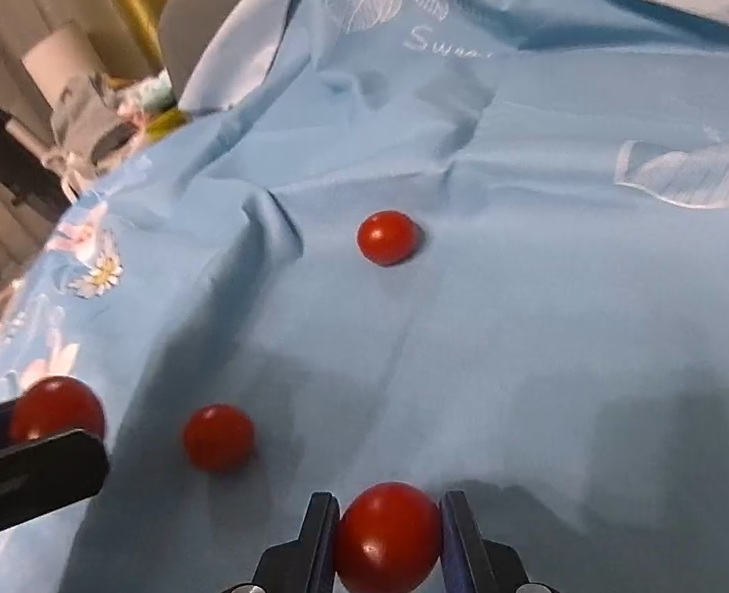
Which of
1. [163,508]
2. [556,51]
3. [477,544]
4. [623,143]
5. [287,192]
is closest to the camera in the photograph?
[477,544]

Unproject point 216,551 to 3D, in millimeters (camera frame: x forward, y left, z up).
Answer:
(158, 58, -94)

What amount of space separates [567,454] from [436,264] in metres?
0.112

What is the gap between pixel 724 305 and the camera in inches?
6.18

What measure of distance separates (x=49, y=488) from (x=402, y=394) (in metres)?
0.129

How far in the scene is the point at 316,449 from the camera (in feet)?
0.583

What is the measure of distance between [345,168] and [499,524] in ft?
0.657

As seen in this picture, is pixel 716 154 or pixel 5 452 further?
pixel 716 154

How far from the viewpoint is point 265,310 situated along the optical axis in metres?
0.245

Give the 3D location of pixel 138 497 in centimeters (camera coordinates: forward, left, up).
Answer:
(16.7, 9.3, -7.7)

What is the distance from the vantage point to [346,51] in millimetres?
431

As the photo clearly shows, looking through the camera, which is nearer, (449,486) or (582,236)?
(449,486)

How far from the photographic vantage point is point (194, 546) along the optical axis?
0.162 meters

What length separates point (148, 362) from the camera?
0.202 meters

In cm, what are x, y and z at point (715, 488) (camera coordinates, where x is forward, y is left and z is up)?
(11.4, -11.2, -5.6)

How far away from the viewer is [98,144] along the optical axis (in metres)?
0.589

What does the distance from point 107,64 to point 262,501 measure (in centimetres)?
128.0

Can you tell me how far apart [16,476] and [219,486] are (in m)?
0.105

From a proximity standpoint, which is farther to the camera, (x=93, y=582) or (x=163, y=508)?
(x=163, y=508)

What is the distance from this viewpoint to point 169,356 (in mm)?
204

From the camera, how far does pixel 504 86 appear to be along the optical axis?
34.2cm

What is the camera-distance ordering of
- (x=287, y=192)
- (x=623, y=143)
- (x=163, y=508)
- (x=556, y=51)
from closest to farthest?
1. (x=163, y=508)
2. (x=623, y=143)
3. (x=287, y=192)
4. (x=556, y=51)

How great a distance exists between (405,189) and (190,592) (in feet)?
0.679
